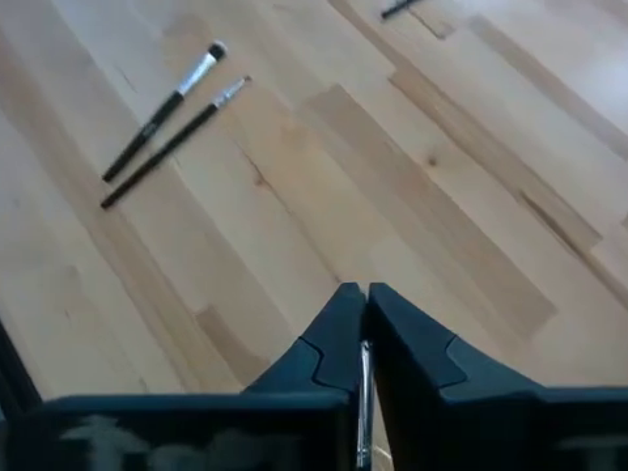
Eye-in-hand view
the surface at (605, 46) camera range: 31.6 centimeters
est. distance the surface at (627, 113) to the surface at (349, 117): 20.1 centimeters
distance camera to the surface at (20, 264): 28.5 centimeters
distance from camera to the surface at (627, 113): 29.7 centimeters
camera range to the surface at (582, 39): 31.9 centimeters
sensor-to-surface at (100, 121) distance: 31.8 centimeters
